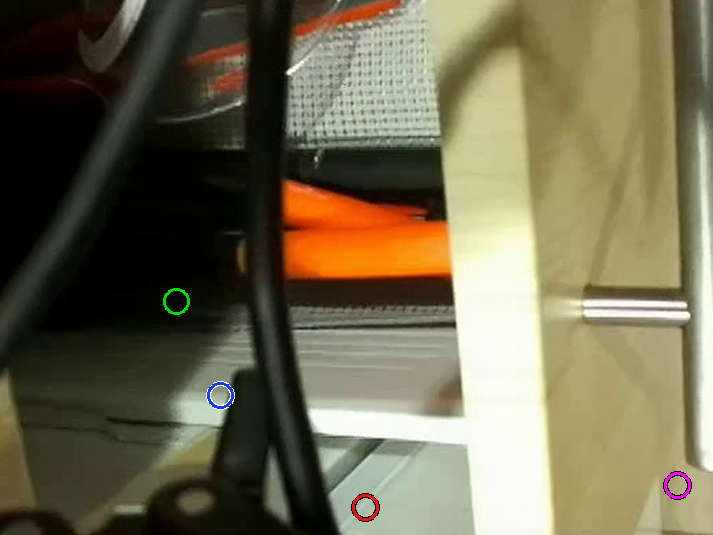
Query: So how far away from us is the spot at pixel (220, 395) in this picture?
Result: 39.6 centimetres
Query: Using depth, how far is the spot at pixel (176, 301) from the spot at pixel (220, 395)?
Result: 11.7 centimetres
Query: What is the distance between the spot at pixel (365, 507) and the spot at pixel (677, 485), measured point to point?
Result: 72.0 centimetres
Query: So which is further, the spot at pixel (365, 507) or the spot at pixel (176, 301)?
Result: the spot at pixel (176, 301)
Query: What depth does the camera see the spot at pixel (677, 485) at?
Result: 98.2 centimetres
